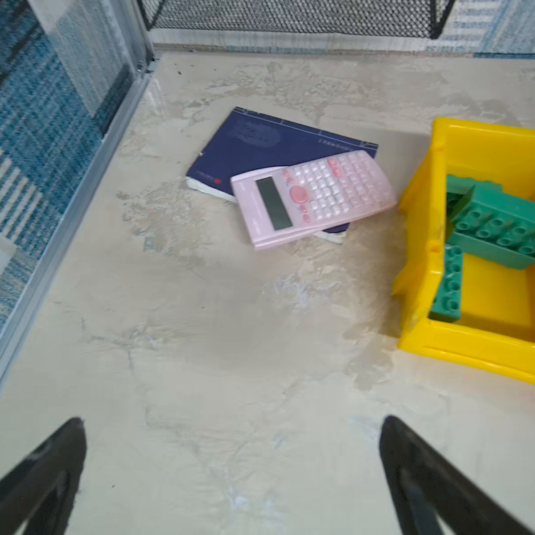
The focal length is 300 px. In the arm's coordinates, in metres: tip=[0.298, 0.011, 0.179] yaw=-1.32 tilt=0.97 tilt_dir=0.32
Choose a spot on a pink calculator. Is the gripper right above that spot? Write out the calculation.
Pink calculator: pixel (306, 197)
Spot straight below the gripper: (249, 433)
Error right in the picture ~ 0.064 m
Error up in the picture ~ 0.191 m
Picture right, in the arm's axes = (cos(yaw), sin(yaw)) = (cos(-1.32), sin(-1.32)) = (0.248, -0.969)
Picture up, in the arm's axes = (-sin(yaw), cos(yaw)) = (0.969, 0.248)
Move = error right * picture right + error up * picture up = 0.064 * (0.248, -0.969) + 0.191 * (0.969, 0.248) = (0.201, -0.015) m
Goal = tip + move = (0.298, 0.011) + (0.201, -0.015) = (0.499, -0.004) m
Length of the move = sqrt(0.201**2 + (-0.015)**2) = 0.202 m
Lined up (within 0.02 m)? 0.202 >= 0.02, so no
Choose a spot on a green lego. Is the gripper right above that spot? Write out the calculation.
Green lego: pixel (502, 227)
Spot straight below the gripper: (249, 433)
Error right in the picture ~ 0.212 m
Error up in the picture ~ 0.135 m
Picture right, in the arm's axes = (cos(yaw), sin(yaw)) = (cos(-1.32), sin(-1.32)) = (0.248, -0.969)
Picture up, in the arm's axes = (-sin(yaw), cos(yaw)) = (0.969, 0.248)
Move = error right * picture right + error up * picture up = 0.212 * (0.248, -0.969) + 0.135 * (0.969, 0.248) = (0.183, -0.172) m
Goal = tip + move = (0.298, 0.011) + (0.183, -0.172) = (0.481, -0.161) m
Length of the move = sqrt(0.183**2 + (-0.172)**2) = 0.251 m
Lined up (within 0.02 m)? 0.251 >= 0.02, so no
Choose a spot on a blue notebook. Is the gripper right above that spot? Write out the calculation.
Blue notebook: pixel (255, 141)
Spot straight below the gripper: (249, 433)
Error right in the picture ~ 0.018 m
Error up in the picture ~ 0.291 m
Picture right, in the arm's axes = (cos(yaw), sin(yaw)) = (cos(-1.32), sin(-1.32)) = (0.248, -0.969)
Picture up, in the arm's axes = (-sin(yaw), cos(yaw)) = (0.969, 0.248)
Move = error right * picture right + error up * picture up = 0.018 * (0.248, -0.969) + 0.291 * (0.969, 0.248) = (0.286, 0.055) m
Goal = tip + move = (0.298, 0.011) + (0.286, 0.055) = (0.584, 0.066) m
Length of the move = sqrt(0.286**2 + 0.055**2) = 0.291 m
Lined up (within 0.02 m)? 0.291 >= 0.02, so no
